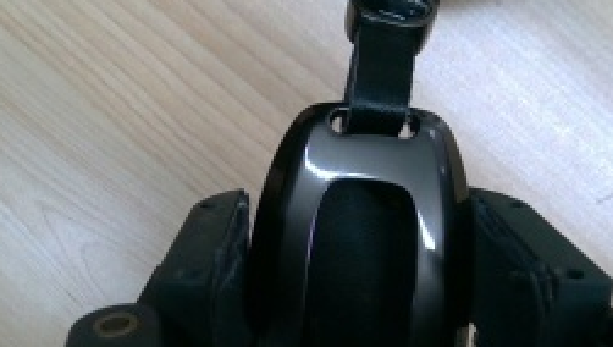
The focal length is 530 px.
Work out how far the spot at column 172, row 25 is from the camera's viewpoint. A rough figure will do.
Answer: 252 mm
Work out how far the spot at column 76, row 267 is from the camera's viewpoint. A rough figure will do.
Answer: 259 mm
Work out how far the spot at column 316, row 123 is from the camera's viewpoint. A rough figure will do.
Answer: 94 mm
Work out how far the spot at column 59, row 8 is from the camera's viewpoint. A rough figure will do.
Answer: 261 mm
